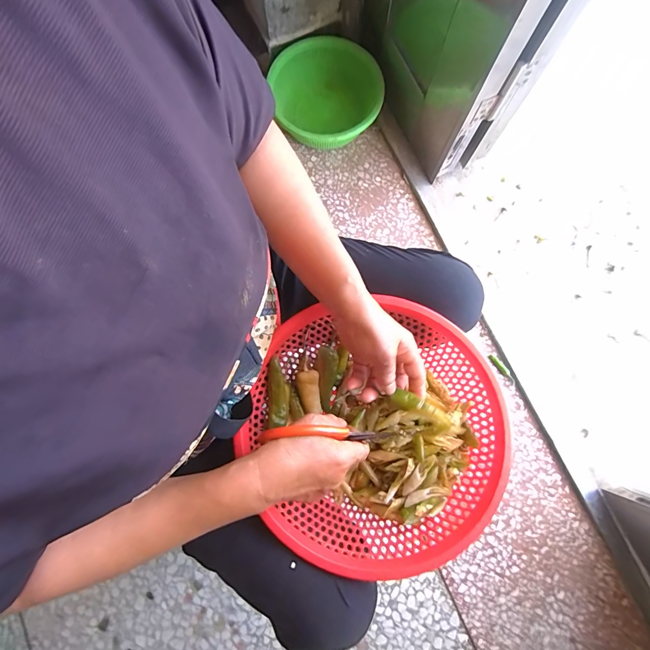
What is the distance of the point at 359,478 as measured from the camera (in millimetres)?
452

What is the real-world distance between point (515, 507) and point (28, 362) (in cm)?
91.6

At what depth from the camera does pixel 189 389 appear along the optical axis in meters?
0.261

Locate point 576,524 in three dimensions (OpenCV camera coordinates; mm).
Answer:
(546, 433, 783)

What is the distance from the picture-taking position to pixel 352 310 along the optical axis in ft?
1.175

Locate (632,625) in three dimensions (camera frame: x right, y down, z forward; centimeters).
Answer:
(64.2, 62.7, 75.2)

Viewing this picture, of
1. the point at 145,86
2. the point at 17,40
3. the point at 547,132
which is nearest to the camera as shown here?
the point at 17,40

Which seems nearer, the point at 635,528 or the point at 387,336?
the point at 387,336

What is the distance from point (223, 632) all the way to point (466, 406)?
733 millimetres

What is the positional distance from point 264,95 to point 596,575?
1.068m

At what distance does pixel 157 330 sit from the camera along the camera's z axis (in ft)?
0.765

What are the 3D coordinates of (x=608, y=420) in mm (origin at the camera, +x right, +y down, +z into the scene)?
(668, 224, 849)

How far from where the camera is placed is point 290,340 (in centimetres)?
44.8

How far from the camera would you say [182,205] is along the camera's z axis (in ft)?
0.726

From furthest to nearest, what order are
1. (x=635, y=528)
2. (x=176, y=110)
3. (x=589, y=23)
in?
(x=635, y=528) > (x=589, y=23) > (x=176, y=110)

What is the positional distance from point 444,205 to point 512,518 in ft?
2.433

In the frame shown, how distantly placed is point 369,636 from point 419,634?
0.103 metres

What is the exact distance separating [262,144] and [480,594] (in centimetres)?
93.3

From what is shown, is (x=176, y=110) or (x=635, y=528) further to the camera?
(x=635, y=528)

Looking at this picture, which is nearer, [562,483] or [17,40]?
[17,40]

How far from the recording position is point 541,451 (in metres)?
0.813

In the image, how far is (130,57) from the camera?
17.9 cm

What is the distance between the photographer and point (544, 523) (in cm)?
78.5
